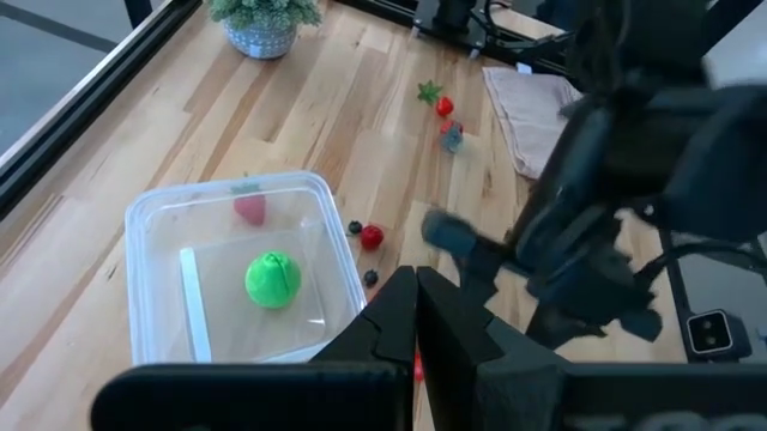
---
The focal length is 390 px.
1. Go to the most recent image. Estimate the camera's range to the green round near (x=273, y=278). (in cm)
35.1 centimeters
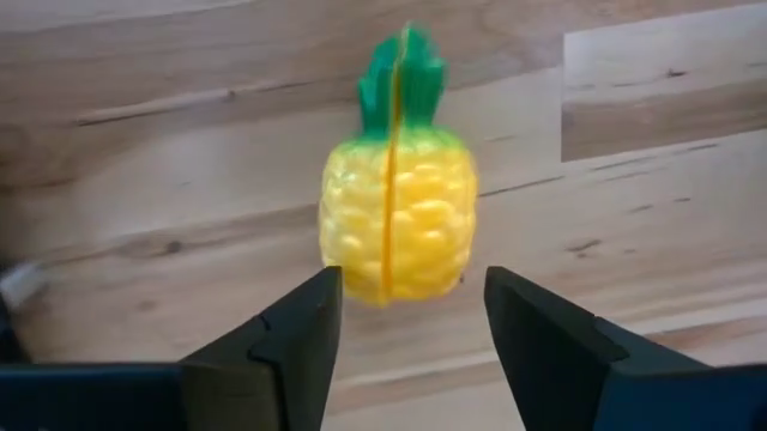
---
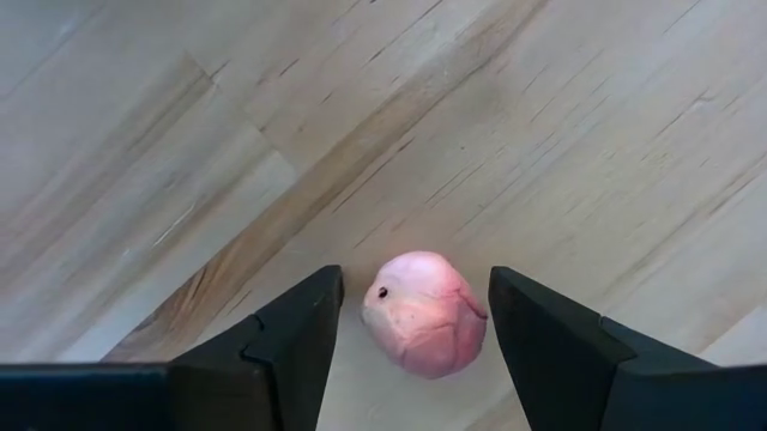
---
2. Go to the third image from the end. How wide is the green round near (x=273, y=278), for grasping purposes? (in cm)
5.0 centimeters
